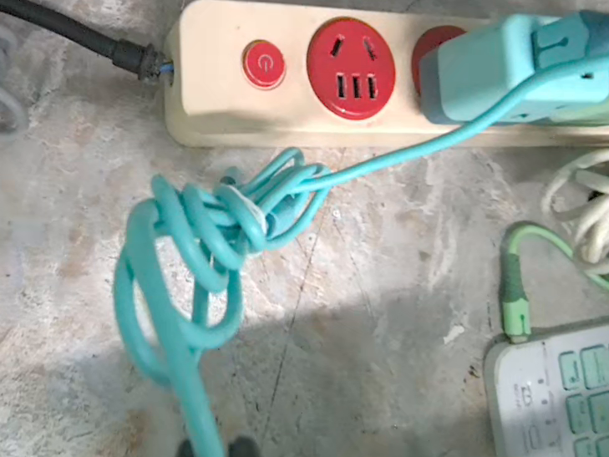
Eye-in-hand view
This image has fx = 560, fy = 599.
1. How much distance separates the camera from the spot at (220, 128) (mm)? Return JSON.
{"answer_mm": 193}
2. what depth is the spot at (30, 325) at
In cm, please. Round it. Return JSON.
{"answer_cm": 19}
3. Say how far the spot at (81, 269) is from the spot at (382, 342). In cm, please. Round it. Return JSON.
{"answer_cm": 12}
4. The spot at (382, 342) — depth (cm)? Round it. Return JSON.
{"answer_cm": 24}
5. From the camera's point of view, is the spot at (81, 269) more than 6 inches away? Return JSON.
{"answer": true}
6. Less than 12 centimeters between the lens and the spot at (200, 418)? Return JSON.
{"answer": true}
